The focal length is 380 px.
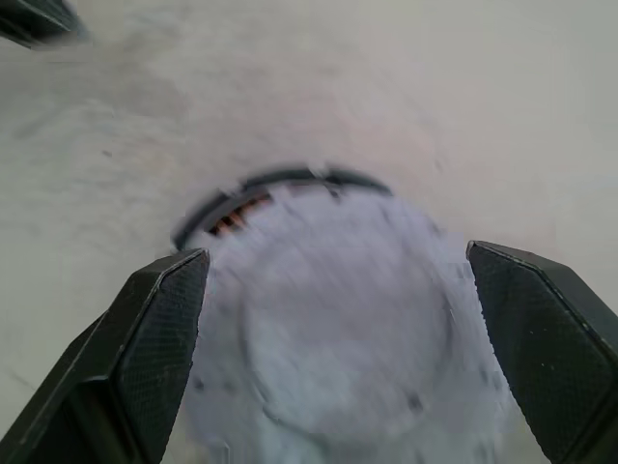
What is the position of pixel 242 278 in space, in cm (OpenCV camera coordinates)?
(-1.7, 1.3, 10.7)

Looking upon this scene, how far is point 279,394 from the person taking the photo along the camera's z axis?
0.099m

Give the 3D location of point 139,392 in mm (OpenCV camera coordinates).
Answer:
(-27, 26, 62)

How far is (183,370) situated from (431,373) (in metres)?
0.062

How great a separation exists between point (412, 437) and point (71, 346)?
0.263 feet

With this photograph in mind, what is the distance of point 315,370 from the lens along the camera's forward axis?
10.1 cm

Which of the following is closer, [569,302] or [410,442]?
[569,302]

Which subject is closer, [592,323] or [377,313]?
[592,323]

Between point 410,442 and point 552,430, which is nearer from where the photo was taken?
point 552,430

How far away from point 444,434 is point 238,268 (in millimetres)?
69

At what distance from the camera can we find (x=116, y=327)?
6.3 centimetres

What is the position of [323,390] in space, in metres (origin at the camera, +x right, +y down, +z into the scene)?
(0.005, 0.041, 0.099)

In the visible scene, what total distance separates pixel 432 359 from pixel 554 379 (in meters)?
0.037

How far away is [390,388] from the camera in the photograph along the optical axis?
9.9 centimetres

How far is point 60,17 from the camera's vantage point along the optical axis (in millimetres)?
166

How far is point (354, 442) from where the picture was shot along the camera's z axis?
0.311 feet

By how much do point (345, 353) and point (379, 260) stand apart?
0.087 feet

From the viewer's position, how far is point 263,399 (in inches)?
3.85

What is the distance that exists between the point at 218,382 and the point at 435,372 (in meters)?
0.057

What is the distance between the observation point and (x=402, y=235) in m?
0.110

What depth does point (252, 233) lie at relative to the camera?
0.376 ft
